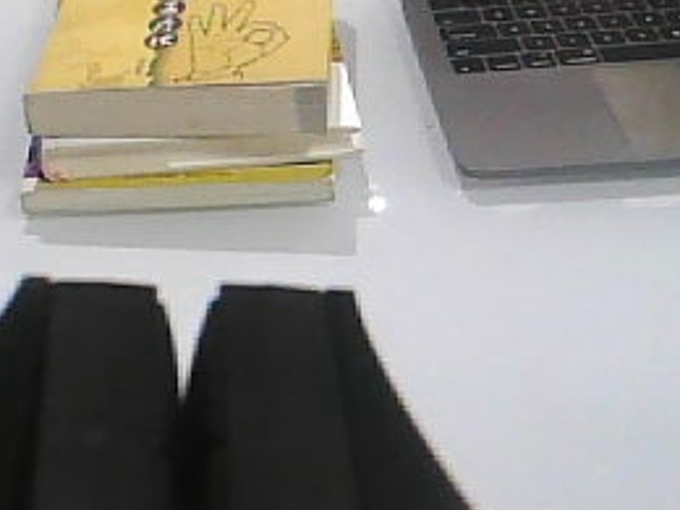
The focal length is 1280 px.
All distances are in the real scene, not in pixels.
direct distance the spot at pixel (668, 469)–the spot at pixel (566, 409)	4.3 centimetres
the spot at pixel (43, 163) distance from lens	60.8 centimetres
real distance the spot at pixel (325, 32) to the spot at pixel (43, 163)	15.1 centimetres
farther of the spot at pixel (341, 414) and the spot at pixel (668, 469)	the spot at pixel (668, 469)
